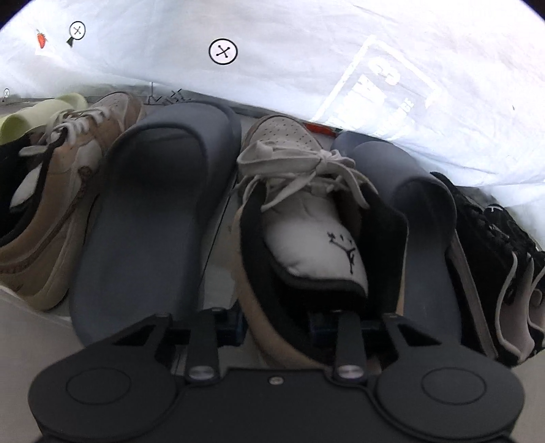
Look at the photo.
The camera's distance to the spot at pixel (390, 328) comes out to 7.9 centimeters.
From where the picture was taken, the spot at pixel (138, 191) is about 16.8 centimeters away.
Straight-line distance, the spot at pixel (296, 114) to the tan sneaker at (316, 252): 19.2 centimeters.
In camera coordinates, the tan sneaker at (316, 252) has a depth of 11.1 centimeters.
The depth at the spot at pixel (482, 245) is 17.5 centimeters.
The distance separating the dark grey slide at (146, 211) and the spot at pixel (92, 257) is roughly 5.3 centimeters.
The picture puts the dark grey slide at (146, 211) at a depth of 16.6 centimeters.
